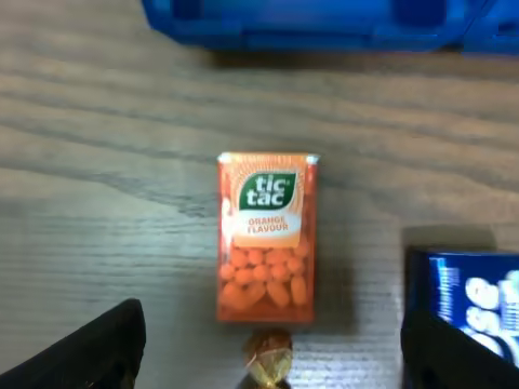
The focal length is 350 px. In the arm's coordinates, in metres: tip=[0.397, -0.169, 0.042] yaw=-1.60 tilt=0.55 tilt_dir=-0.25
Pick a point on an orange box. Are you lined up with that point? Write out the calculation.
Orange box: pixel (265, 238)
Going straight down, the gripper lands at: (260, 296)
Error right in the image ≈ 0.001 m
Error up in the image ≈ 0.022 m
Image right, in the arm's axes = (cos(yaw), sin(yaw)) = (cos(-1.60), sin(-1.60)) = (-0.029, -1.000)
Image up, in the arm's axes = (-sin(yaw), cos(yaw)) = (1.000, -0.029)
Move = error right * image right + error up * image up = 0.001 * (-0.029, -1.000) + 0.022 * (1.000, -0.029) = (0.022, -0.002) m
Goal = tip + move = (0.397, -0.169) + (0.022, -0.002) = (0.419, -0.171) m
Distance to move = sqrt(0.022^2 + (-0.002)^2) = 0.022 m
Lined up (within 0.02 m)? 0.022 >= 0.02, so no
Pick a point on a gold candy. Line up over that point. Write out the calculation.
Gold candy: pixel (268, 357)
Going straight down, the gripper lands at: (260, 296)
Error right in the image ≈ 0.004 m
Error up in the image ≈ -0.025 m
Image right, in the arm's axes = (cos(yaw), sin(yaw)) = (cos(-1.60), sin(-1.60)) = (-0.029, -1.000)
Image up, in the arm's axes = (-sin(yaw), cos(yaw)) = (1.000, -0.029)
Move = error right * image right + error up * image up = 0.004 * (-0.029, -1.000) + (-0.025) * (1.000, -0.029) = (-0.025, -0.003) m
Goal = tip + move = (0.397, -0.169) + (-0.025, -0.003) = (0.372, -0.172) m
Distance to move = sqrt((-0.025)^2 + (-0.003)^2) = 0.025 m
Lined up before moving (within 0.02 m)? 0.025 >= 0.02, so no
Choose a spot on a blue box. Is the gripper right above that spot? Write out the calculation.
Blue box: pixel (468, 308)
Going straight down, the gripper lands at: (260, 296)
Error right in the image ≈ 0.072 m
Error up in the image ≈ -0.001 m
Image right, in the arm's axes = (cos(yaw), sin(yaw)) = (cos(-1.60), sin(-1.60)) = (-0.029, -1.000)
Image up, in the arm's axes = (-sin(yaw), cos(yaw)) = (1.000, -0.029)
Move = error right * image right + error up * image up = 0.072 * (-0.029, -1.000) + (-0.001) * (1.000, -0.029) = (-0.003, -0.072) m
Goal = tip + move = (0.397, -0.169) + (-0.003, -0.072) = (0.394, -0.241) m
Distance to move = sqrt((-0.003)^2 + (-0.072)^2) = 0.072 m
Lined up (within 0.02 m)? 0.072 >= 0.02, so no
